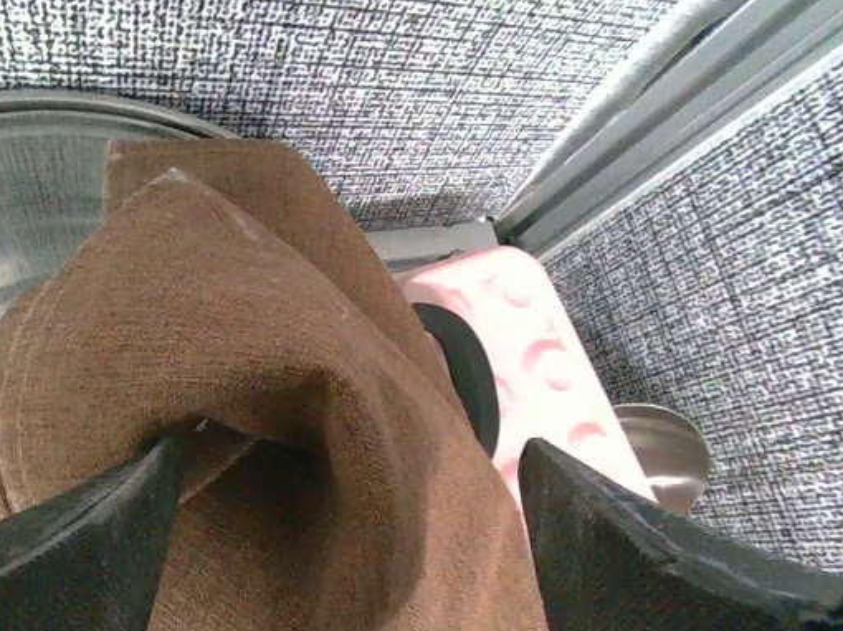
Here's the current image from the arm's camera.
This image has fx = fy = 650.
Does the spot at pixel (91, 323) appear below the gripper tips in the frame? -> No.
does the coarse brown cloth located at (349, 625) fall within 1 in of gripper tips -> No.
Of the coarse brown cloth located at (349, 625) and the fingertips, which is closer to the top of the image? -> The fingertips.
